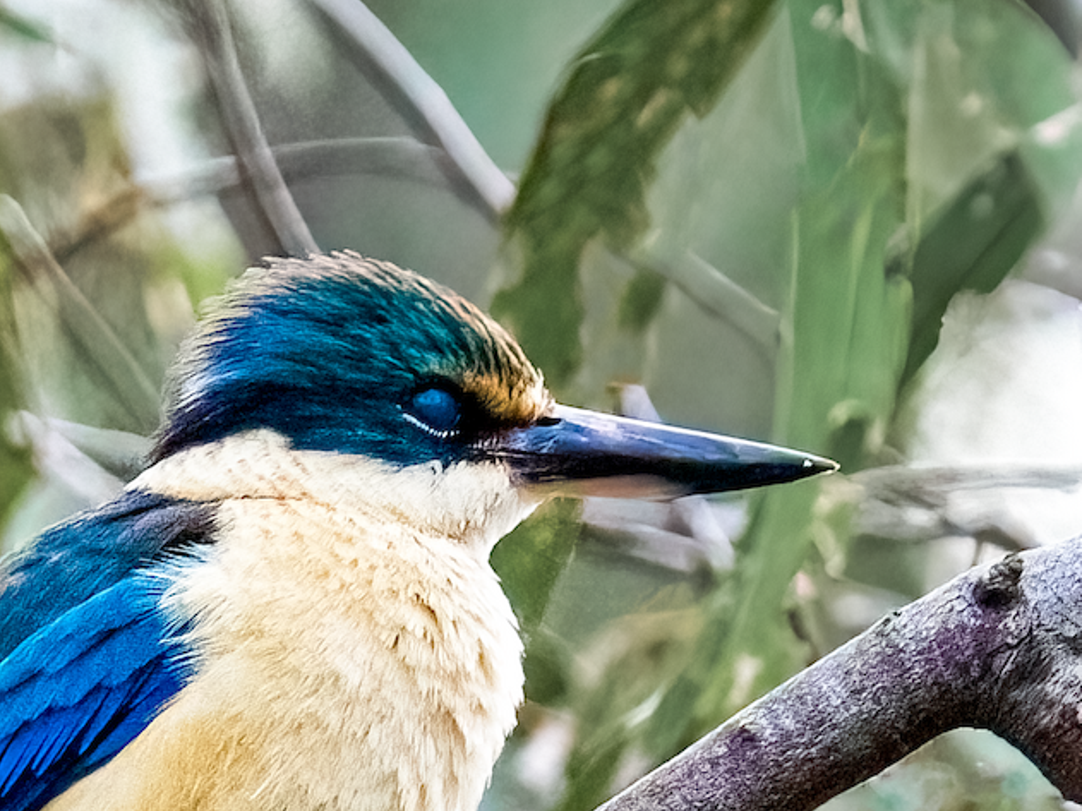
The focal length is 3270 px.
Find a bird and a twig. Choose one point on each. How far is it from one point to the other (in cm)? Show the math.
Bird: pixel (216, 703), depth ≈ 39.4 cm
Twig: pixel (228, 179), depth ≈ 58.2 cm
Gap in the image plane ≈ 9.7 cm
Depth gap = 58.2 - 39.4 = 18.8 cm
Distance = √(gap in the image plane² + depth gap²) = √(9.7² + 18.8²) = 21.2 cm
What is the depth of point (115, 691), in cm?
40.2
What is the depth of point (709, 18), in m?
0.506
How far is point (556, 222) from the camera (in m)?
0.488
